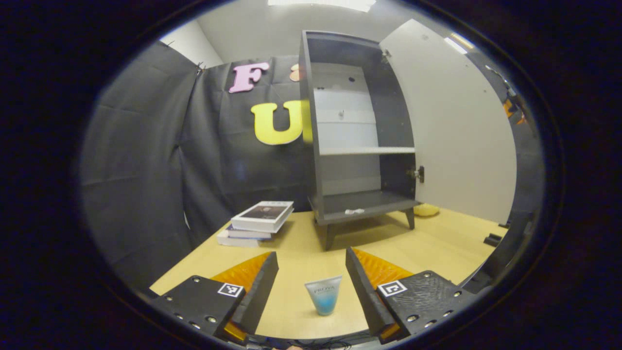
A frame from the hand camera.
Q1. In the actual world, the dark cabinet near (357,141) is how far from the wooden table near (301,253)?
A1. 14.9 cm

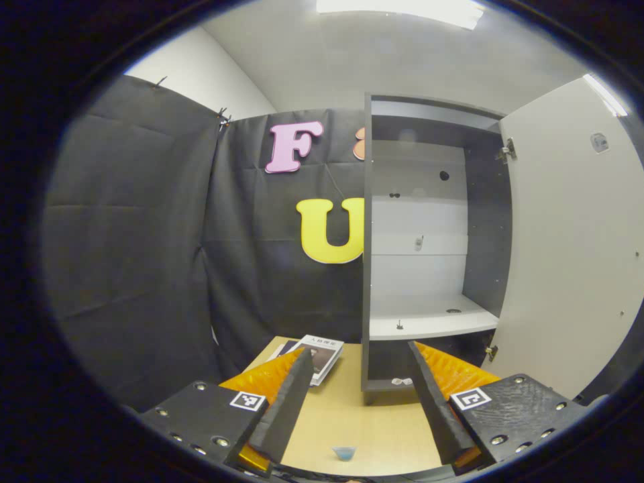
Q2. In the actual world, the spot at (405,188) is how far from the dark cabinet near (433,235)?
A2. 5.2 cm

